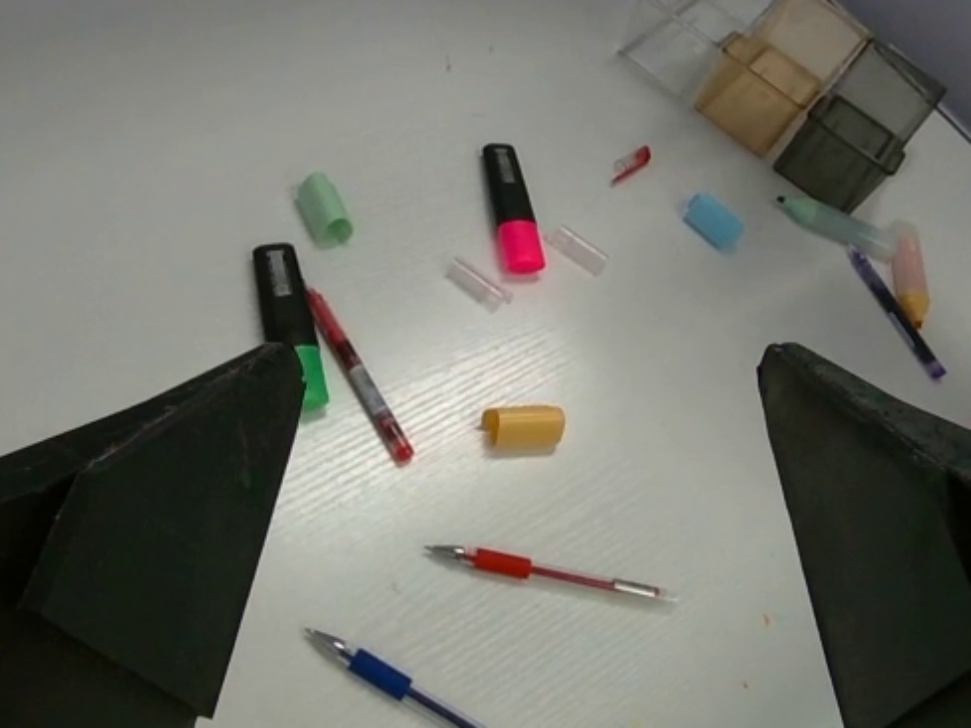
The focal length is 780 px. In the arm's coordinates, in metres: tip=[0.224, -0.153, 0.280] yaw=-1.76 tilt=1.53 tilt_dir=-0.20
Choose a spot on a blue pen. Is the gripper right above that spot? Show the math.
Blue pen: at (369, 669)
Going straight down, the gripper lands at: (382, 644)
Error right in the image ≈ -0.005 m
Error up in the image ≈ -0.012 m
Image right, in the arm's axes = (cos(yaw), sin(yaw)) = (cos(-1.76), sin(-1.76)) = (-0.188, -0.982)
Image up, in the arm's axes = (-sin(yaw), cos(yaw)) = (0.982, -0.188)
Move = error right × image right + error up × image up = -0.005 × (-0.188, -0.982) + (-0.012) × (0.982, -0.188) = (-0.011, 0.007) m
Target = tip + move = (0.224, -0.153) + (-0.011, 0.007) = (0.213, -0.146) m
Distance to move = √((-0.011)² + 0.007²) = 0.013 m
Lined up (within 0.02 m)? 0.013 < 0.02, so yes
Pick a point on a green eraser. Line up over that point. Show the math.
Green eraser: at (321, 207)
Going straight down, the gripper lands at: (382, 644)
Error right in the image ≈ -0.069 m
Error up in the image ≈ 0.232 m
Image right, in the arm's axes = (cos(yaw), sin(yaw)) = (cos(-1.76), sin(-1.76)) = (-0.188, -0.982)
Image up, in the arm's axes = (-sin(yaw), cos(yaw)) = (0.982, -0.188)
Move = error right × image right + error up × image up = -0.069 × (-0.188, -0.982) + 0.232 × (0.982, -0.188) = (0.241, 0.024) m
Target = tip + move = (0.224, -0.153) + (0.241, 0.024) = (0.465, -0.129) m
Distance to move = √(0.241² + 0.024²) = 0.242 m
Lined up before the move (within 0.02 m)? 0.242 ≥ 0.02, so no
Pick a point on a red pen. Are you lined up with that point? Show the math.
Red pen: at (369, 396)
Going straight down, the gripper lands at: (382, 644)
Error right in the image ≈ -0.024 m
Error up in the image ≈ 0.121 m
Image right, in the arm's axes = (cos(yaw), sin(yaw)) = (cos(-1.76), sin(-1.76)) = (-0.188, -0.982)
Image up, in the arm's axes = (-sin(yaw), cos(yaw)) = (0.982, -0.188)
Move = error right × image right + error up × image up = -0.024 × (-0.188, -0.982) + 0.121 × (0.982, -0.188) = (0.123, 0.001) m
Target = tip + move = (0.224, -0.153) + (0.123, 0.001) = (0.347, -0.152) m
Distance to move = √(0.123² + 0.001²) = 0.123 m
Lined up (within 0.02 m)? 0.123 ≥ 0.02, so no
